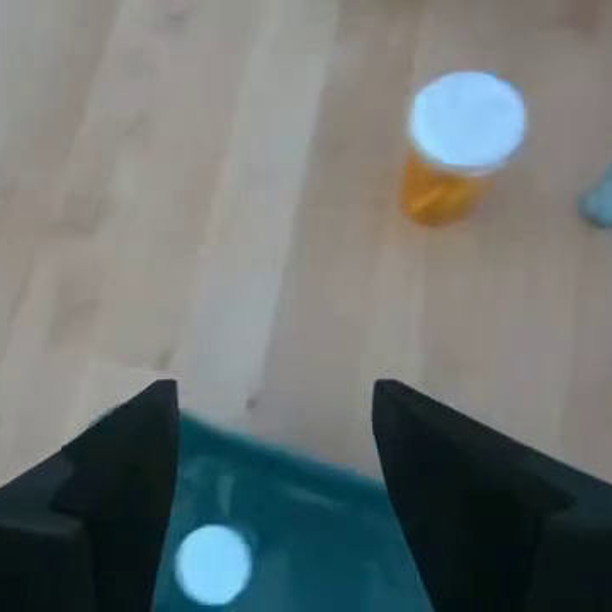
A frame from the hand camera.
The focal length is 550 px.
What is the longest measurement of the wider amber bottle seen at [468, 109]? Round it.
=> At full length, the wider amber bottle seen at [468, 109] measures close to 3 in.
